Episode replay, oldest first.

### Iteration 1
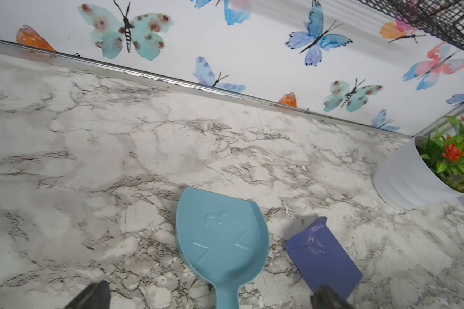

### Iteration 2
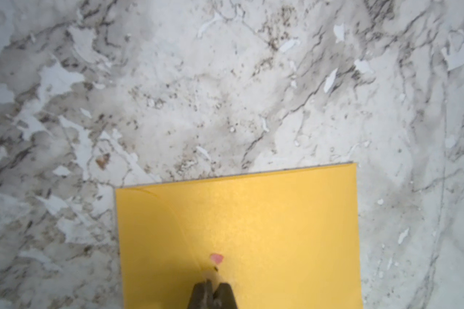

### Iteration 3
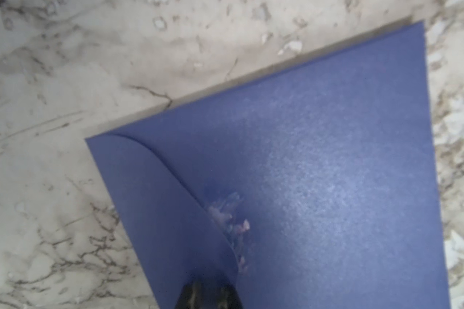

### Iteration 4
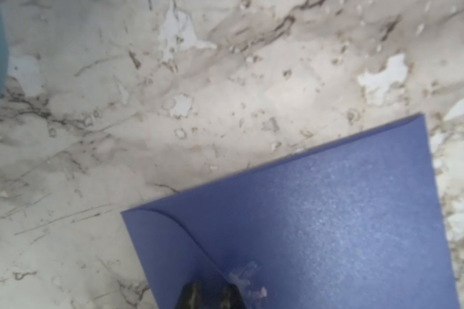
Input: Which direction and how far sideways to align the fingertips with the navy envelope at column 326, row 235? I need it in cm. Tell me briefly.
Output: Estimate: 4.5 centimetres to the right.
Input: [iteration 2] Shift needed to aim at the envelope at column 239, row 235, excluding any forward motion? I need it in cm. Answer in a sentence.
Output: Adjust 1.4 centimetres to the right and 1.4 centimetres up.
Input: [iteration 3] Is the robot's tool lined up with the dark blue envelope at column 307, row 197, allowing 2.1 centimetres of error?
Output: nope
